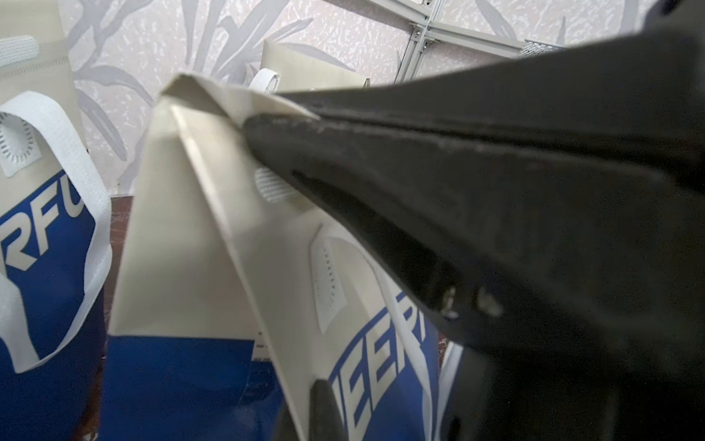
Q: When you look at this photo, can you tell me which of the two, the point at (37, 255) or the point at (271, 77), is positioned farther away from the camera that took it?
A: point at (271, 77)
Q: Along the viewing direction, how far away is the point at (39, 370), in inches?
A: 6.7
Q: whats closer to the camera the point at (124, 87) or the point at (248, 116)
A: point at (248, 116)
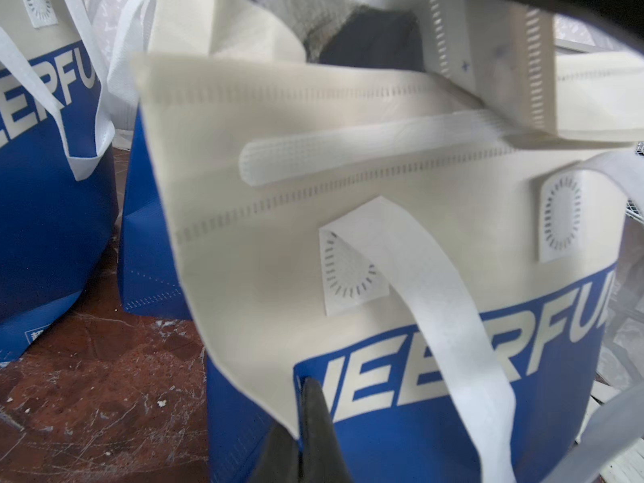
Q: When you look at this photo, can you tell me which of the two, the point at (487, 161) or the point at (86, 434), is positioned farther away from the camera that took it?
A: point at (86, 434)
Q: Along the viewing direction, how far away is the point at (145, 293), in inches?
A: 9.3
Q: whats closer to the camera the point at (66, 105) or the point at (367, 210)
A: point at (367, 210)
